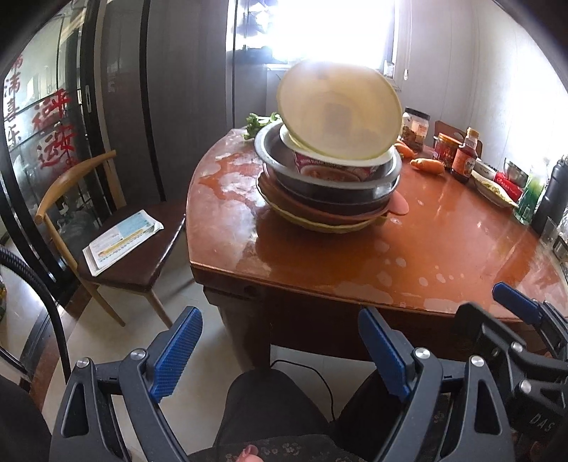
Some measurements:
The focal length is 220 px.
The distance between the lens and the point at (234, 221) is 8.2 inches.
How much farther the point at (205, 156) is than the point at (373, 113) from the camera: 7.6 inches.
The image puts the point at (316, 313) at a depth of 6.5 inches.
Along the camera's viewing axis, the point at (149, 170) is 42.3 inches out.
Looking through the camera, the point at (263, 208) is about 9.0 inches away.
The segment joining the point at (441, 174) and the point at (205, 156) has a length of 21.1 inches.
